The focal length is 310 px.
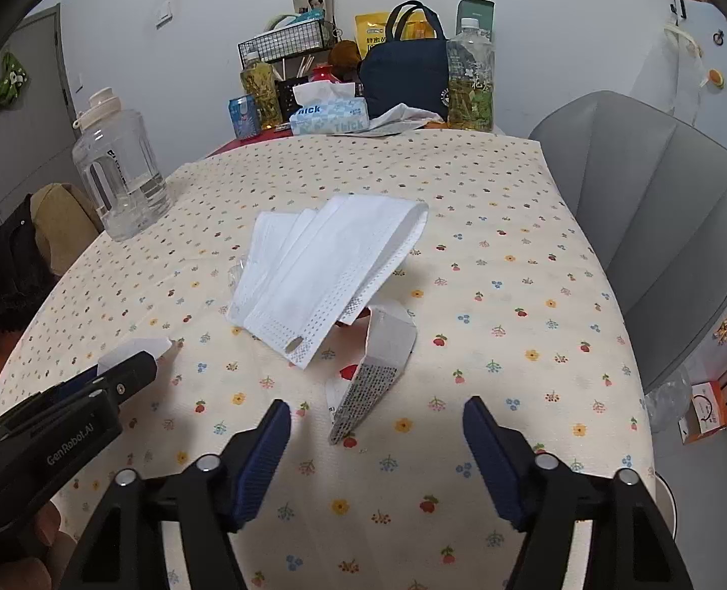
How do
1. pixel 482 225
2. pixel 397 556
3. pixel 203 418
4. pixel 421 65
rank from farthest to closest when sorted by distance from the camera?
pixel 421 65 > pixel 482 225 > pixel 203 418 > pixel 397 556

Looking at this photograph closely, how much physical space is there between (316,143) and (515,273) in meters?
0.40

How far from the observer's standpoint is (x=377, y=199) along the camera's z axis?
15.0 centimetres

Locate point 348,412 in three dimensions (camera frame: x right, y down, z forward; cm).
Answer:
(-0.7, 4.9, 12.4)

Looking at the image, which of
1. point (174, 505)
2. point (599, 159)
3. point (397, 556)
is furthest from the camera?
point (599, 159)

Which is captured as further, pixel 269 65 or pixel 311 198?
pixel 269 65

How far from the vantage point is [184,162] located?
105.9cm

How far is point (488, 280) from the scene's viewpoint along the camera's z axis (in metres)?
0.20

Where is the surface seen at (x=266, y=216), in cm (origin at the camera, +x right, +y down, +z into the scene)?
(-6.0, -4.9, 18.2)

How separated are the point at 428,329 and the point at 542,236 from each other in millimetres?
146

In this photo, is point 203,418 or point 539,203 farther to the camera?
point 539,203

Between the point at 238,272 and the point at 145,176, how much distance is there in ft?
0.97

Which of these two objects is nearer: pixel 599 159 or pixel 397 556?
pixel 397 556

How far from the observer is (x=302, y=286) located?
139 millimetres

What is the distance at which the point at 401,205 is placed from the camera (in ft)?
0.46

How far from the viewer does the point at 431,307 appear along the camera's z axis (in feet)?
0.60

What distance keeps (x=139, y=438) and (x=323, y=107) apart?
55.7 centimetres

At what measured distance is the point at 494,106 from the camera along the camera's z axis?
76.7 cm

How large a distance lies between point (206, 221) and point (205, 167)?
300 millimetres

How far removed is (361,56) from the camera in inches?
24.23

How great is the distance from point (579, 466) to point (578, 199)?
0.55m

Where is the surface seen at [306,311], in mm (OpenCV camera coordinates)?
(-24, 7, 130)

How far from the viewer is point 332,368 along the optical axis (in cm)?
16.1
